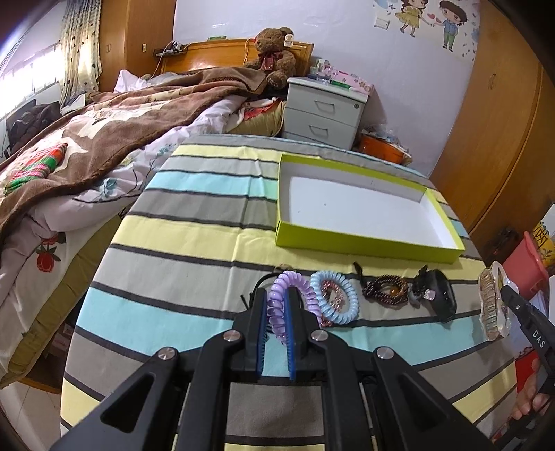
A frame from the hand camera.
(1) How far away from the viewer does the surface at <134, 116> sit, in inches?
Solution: It's roughly 25.8 inches from the lens.
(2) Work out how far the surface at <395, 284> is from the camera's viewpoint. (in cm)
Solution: Depth: 20.1 centimetres.
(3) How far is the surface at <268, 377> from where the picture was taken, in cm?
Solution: 13.7 centimetres from the camera.
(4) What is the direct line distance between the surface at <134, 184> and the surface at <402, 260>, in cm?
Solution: I get 54.7 centimetres.
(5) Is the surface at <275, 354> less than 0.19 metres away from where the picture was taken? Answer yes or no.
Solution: yes
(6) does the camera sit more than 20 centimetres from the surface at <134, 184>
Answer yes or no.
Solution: yes
